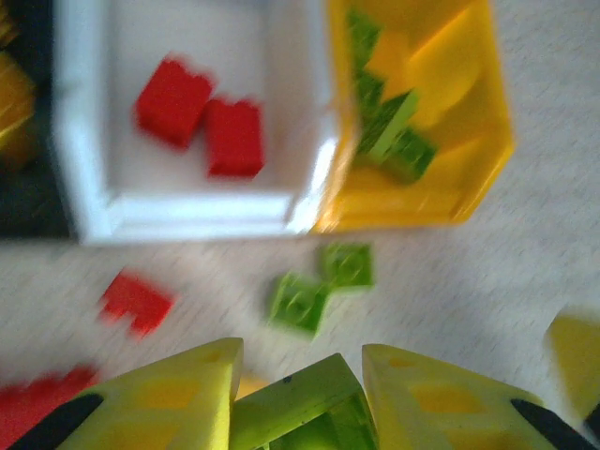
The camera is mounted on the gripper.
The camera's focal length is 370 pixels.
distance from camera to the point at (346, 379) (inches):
3.5
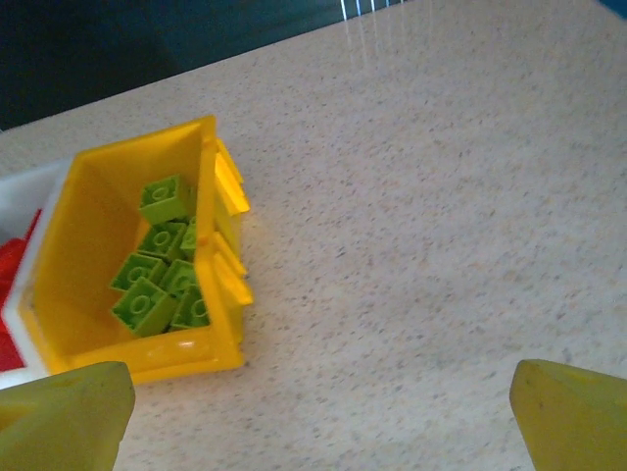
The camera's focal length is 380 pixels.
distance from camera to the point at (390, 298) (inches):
10.1
